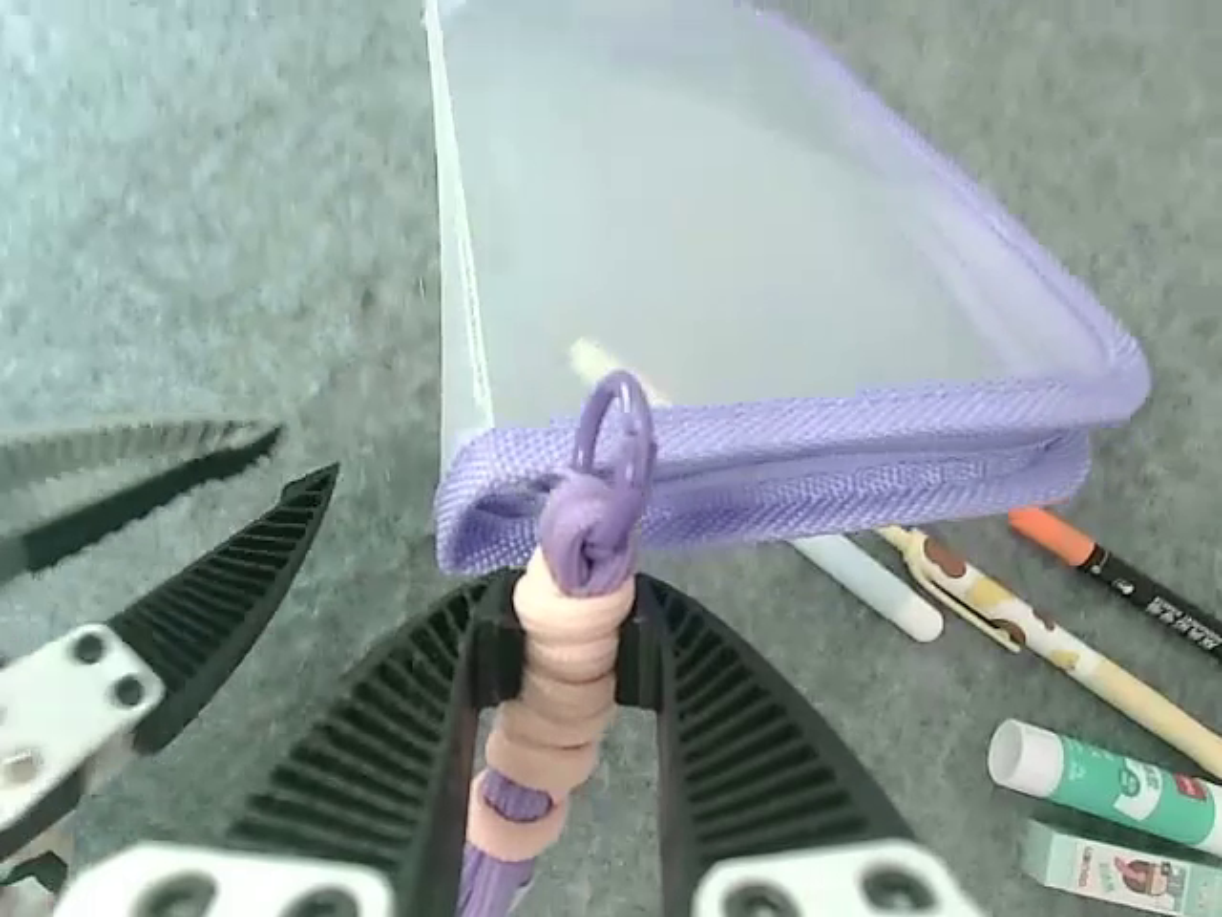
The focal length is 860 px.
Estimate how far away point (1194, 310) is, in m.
0.291
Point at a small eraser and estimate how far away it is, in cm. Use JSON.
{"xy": [1117, 870], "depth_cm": 25.9}
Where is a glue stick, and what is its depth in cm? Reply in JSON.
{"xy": [1098, 774], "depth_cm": 25.9}
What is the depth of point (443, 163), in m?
0.290
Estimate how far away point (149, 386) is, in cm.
28.8
